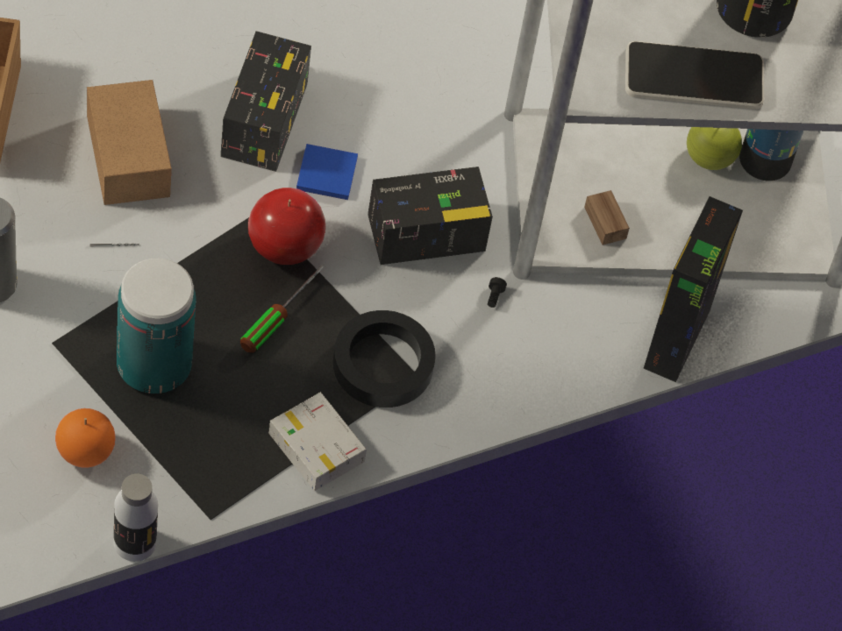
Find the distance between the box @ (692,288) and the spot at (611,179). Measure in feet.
1.0 feet
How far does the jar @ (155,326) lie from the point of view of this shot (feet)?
10.0 feet
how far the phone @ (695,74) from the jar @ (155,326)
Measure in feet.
2.0 feet
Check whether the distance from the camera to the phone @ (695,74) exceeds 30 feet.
No
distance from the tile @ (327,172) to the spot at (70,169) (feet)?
0.9 feet
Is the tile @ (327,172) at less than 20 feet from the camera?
Yes
